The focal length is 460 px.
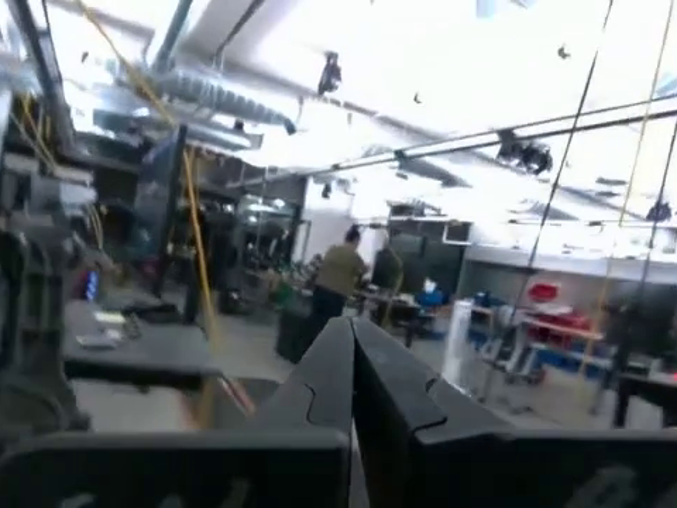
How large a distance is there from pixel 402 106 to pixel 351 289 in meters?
1.57

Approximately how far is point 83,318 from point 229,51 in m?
2.70

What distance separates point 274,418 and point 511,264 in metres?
5.01

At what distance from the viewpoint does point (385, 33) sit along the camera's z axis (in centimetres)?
273.9

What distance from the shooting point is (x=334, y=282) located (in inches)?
156.16

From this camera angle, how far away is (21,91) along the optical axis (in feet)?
12.77

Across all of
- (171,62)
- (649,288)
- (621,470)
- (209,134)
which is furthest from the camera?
(209,134)

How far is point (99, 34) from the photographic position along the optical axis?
10.740 feet

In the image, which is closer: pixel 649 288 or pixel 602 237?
pixel 649 288

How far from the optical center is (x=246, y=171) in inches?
190.64

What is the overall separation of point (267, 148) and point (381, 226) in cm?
141.4

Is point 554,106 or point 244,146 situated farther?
point 244,146

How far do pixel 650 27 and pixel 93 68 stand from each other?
3.85 meters

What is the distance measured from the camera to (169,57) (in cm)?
328.5

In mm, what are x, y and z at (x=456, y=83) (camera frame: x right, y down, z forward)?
(804, -1167, 3181)

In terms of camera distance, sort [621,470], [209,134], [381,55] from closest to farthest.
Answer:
1. [621,470]
2. [381,55]
3. [209,134]

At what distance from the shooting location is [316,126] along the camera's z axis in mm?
3979

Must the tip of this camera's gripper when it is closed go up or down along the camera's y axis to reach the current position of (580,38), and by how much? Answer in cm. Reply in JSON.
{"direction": "up", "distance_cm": 117.7}

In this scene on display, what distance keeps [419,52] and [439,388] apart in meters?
3.15

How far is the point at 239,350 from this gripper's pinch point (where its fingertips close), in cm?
427.7

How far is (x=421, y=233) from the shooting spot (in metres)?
4.85

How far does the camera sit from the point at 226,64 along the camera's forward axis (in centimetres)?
344.0

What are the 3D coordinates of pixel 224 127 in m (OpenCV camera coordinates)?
(-1.121, -1.241, 4.422)

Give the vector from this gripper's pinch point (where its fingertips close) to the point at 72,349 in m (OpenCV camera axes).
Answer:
(-0.555, 0.178, 0.795)

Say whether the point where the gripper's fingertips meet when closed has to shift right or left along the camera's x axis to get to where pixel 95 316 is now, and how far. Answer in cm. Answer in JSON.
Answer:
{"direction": "left", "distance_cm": 64.9}

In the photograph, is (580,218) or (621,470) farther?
(580,218)

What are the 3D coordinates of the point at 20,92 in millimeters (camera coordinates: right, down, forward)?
(-2861, -1454, 3898)
